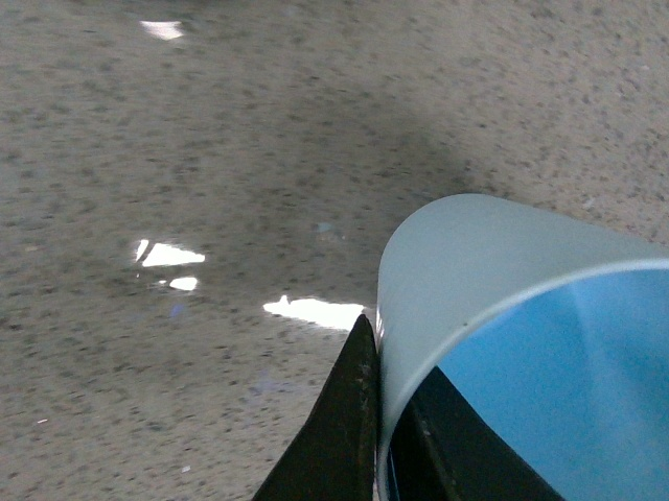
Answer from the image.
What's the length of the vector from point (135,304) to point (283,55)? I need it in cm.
10.3 cm
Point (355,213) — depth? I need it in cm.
16.1 cm
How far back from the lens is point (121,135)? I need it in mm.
139 mm
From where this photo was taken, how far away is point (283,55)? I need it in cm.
14.5 cm
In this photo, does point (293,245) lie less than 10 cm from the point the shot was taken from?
No
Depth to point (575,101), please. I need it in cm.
17.2 cm
